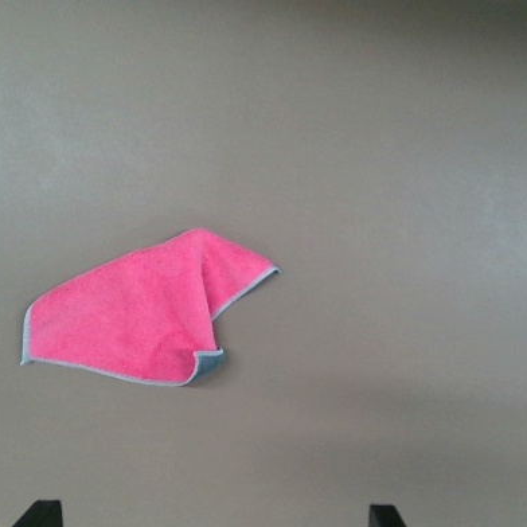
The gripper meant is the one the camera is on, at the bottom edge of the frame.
How far ahead of the fingertips, along the gripper's axis, is the pink-red towel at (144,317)? Report lengths in mm. Format: JSON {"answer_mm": 409}
how far left-right is the pink-red towel relative to the hand
Report lengths in mm. Format: JSON Use signs: + is right. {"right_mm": -105}
Teleop question: on the wrist feed, do I drive up or down to aim at the pink-red towel? Format: JSON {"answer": "up"}
